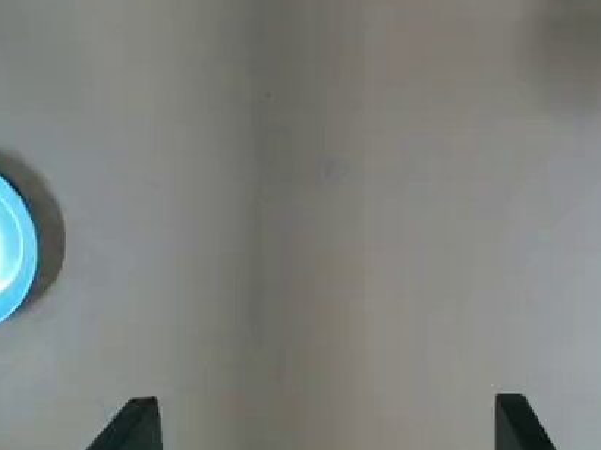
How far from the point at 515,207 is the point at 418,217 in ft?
0.345

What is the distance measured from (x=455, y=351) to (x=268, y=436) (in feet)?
0.768

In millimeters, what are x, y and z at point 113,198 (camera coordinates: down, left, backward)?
(-30, 202, -644)

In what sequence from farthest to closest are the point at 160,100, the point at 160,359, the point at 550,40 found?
the point at 160,359, the point at 160,100, the point at 550,40

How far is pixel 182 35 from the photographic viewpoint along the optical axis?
60.7 centimetres

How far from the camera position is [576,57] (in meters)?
0.560

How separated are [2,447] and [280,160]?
46.8 cm

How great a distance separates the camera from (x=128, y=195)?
64.2cm

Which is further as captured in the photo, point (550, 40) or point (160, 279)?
point (160, 279)

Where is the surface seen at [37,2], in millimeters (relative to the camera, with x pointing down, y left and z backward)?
(-236, 276, -620)

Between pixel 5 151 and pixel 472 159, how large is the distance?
0.507 meters

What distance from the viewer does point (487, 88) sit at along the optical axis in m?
0.576

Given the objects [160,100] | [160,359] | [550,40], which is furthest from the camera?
[160,359]

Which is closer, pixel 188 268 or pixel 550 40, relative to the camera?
pixel 550 40

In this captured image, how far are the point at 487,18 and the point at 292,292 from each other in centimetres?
36.1

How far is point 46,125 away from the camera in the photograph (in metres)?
0.640

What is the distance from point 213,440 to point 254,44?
44.7 centimetres

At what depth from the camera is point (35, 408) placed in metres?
0.695

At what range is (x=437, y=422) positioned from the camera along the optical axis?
0.641 metres

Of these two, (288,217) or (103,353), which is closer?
(288,217)

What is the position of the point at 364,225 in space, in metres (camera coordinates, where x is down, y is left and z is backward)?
(0.000, -0.070, -0.615)

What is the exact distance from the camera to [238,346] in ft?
2.147

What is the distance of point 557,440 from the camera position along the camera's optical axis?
62.7 centimetres
